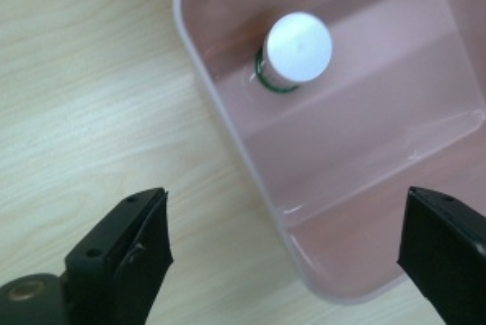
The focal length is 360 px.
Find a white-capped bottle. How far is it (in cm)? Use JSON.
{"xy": [297, 48], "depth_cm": 21.0}
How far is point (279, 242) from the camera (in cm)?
27.9
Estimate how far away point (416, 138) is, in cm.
28.5
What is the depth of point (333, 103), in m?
0.272
